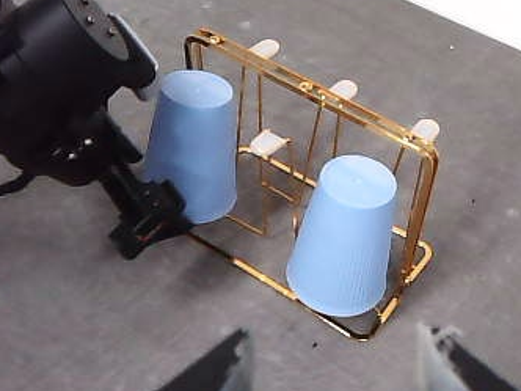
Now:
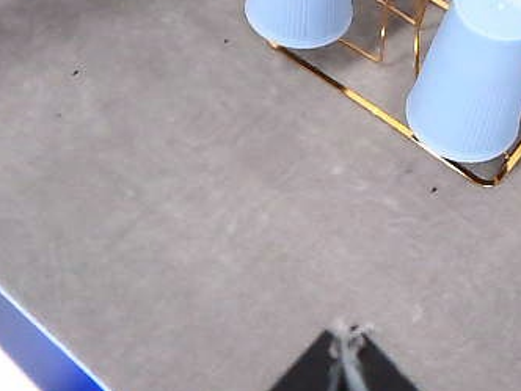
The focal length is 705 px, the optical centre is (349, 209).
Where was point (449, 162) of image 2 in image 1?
[327, 319]
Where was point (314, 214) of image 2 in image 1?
hidden
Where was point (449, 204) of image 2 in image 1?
[328, 358]
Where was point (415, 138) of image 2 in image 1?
[297, 300]
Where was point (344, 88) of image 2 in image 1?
[231, 257]
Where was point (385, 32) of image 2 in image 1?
[268, 209]
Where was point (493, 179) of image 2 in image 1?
[367, 334]
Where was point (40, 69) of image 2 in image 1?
out of view
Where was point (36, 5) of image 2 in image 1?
out of view
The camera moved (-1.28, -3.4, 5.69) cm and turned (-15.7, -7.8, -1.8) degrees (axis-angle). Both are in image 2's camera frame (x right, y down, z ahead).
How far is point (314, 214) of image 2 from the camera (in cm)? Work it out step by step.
In image 1: hidden, so can't triangulate
Depth by eye ≈ 51.3 cm
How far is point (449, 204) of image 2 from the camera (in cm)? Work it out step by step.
In image 1: (328, 358)
Lens distortion: small
With the camera's turn undone = (328, 358) rotated by (15.7, 7.8, 1.8) degrees = (423, 163)
Shift in y = 163 - 204 = -41 px
Pixels from centre = 163 - 209 = -46 px
Depth = (focal length × move down - pixels from centre × move ahead) / shift = (705 × (-3.4) - (-46) × 5.69) / (-41) = (-2397 - (-261.74)) / (-41) = -2135.26 / (-41) = 52.1 cm
